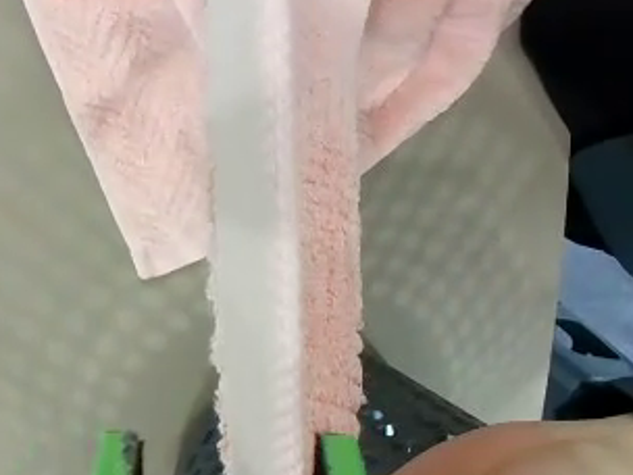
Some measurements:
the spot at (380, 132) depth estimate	18.9 inches.
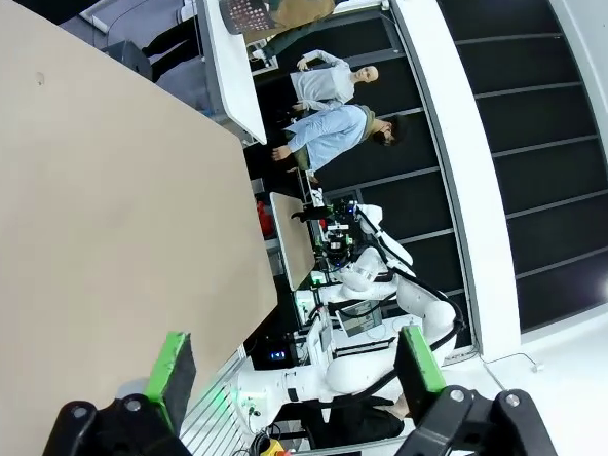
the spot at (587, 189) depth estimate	165.7 inches.
